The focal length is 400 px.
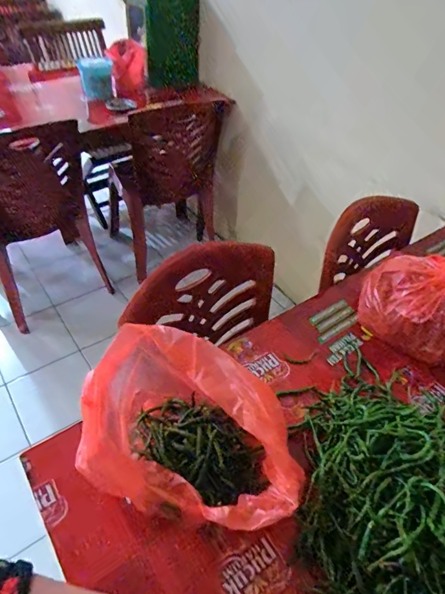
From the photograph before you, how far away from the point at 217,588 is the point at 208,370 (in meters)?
0.282

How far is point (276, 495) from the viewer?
48.8 centimetres

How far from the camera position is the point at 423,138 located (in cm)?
162.9

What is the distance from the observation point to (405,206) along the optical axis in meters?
1.048

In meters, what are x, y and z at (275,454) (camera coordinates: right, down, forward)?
(0.068, 0.201, 0.508)

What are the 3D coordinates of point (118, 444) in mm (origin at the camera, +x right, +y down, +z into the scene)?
(-142, 201, 543)

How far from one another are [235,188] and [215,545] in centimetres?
176.0

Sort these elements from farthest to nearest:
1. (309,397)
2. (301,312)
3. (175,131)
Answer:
(175,131) > (301,312) > (309,397)

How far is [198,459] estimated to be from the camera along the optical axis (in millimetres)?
577

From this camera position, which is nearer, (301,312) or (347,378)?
(347,378)

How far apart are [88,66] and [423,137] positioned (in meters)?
1.398

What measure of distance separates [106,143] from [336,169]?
105.0 centimetres

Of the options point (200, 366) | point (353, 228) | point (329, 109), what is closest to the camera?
point (200, 366)

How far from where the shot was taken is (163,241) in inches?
94.67

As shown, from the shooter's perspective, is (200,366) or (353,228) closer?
(200,366)

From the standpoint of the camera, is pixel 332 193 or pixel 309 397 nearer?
pixel 309 397

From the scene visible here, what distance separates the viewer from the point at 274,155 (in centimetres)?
195.9

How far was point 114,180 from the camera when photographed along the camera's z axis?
6.775 ft

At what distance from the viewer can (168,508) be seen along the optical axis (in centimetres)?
55.8

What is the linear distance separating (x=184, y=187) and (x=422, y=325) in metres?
1.492

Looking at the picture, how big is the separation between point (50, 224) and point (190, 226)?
771mm

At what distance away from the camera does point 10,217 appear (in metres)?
1.738

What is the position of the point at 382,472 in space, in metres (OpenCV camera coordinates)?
(0.208, 0.228, 0.516)
